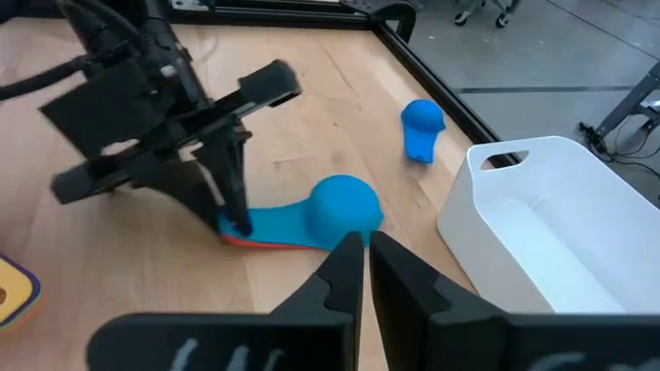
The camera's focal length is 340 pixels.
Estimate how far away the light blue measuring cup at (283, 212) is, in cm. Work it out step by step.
True size ≈ 12.7 cm
Opposite edges: (220, 212), (383, 212)
Apparent size = 383 − 220 = 163 px
Depth = focal length × true size ÷ apparent size = 340 × 12.7 ÷ 163 = 26.5 cm
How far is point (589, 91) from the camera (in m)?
2.680
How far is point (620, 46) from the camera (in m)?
3.592
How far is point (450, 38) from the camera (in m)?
2.882
